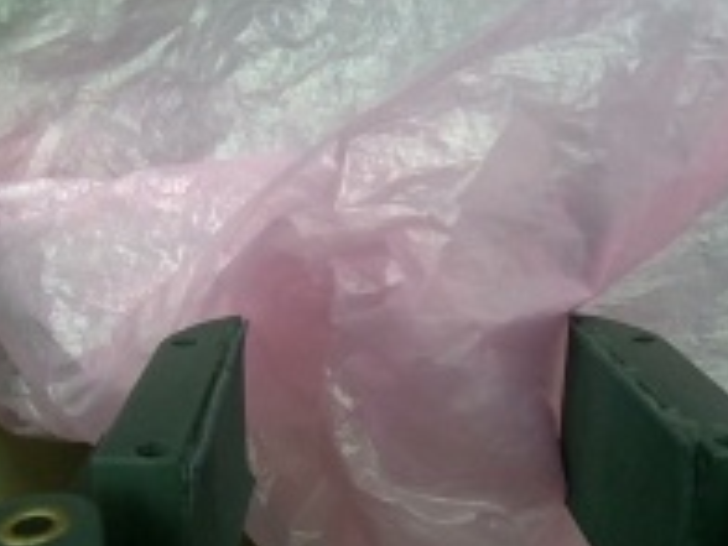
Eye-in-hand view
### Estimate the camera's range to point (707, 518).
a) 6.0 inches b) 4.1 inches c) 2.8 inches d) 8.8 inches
c) 2.8 inches

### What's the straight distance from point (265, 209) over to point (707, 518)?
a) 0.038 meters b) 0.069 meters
b) 0.069 meters

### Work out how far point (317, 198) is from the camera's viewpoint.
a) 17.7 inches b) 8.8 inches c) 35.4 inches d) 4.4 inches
d) 4.4 inches

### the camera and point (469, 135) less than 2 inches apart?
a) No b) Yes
a) No

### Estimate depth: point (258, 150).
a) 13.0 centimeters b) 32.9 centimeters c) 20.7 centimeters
a) 13.0 centimeters

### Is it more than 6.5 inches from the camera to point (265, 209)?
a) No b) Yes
a) No

